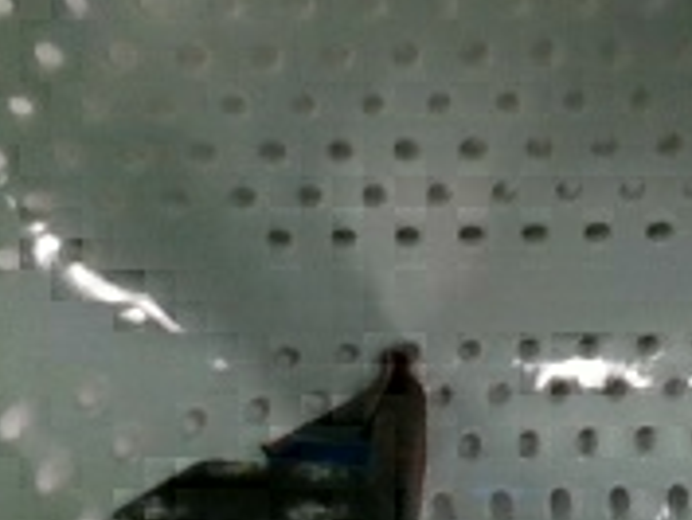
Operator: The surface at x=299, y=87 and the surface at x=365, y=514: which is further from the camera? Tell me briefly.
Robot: I think the surface at x=299, y=87.
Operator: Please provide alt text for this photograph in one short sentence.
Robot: A dark, pointed gripper part in front of a grey-green perforated surface with bright reflections.
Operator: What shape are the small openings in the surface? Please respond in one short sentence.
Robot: The openings are round to oval.
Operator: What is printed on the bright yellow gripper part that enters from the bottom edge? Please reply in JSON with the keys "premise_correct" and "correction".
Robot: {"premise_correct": false, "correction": "The part entering from the bottom edge is dark, mostly black, rather than bright yellow."}
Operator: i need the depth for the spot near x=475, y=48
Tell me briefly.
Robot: 17.4 cm or so.
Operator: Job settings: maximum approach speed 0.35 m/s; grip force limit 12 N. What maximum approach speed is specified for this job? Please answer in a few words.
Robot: 0.35 m/s
